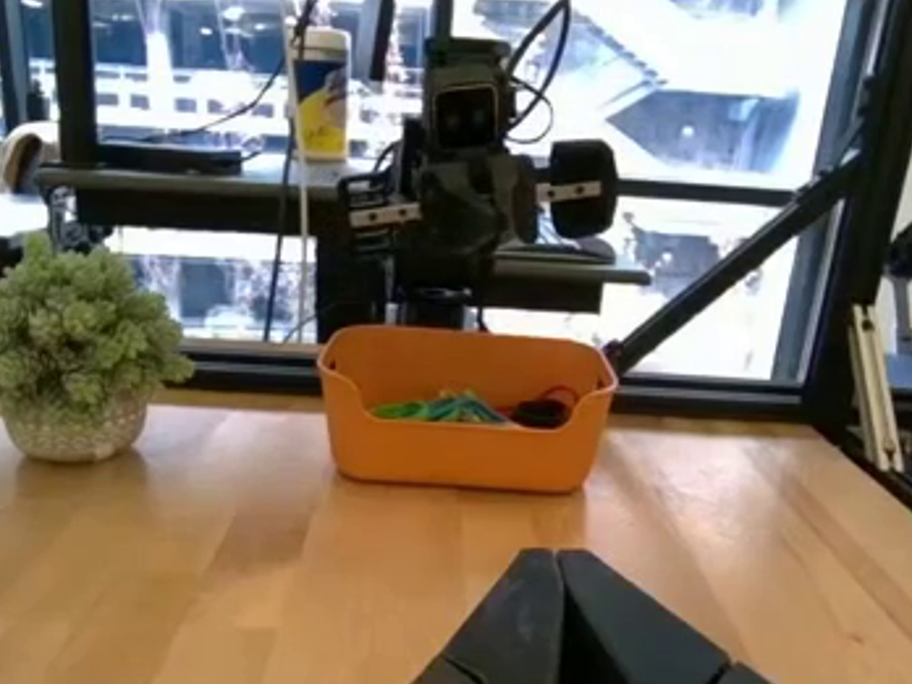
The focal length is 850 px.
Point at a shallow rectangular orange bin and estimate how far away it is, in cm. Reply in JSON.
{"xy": [383, 365], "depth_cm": 68.3}
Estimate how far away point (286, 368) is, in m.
0.775
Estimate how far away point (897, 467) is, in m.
0.674
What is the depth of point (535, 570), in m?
0.098
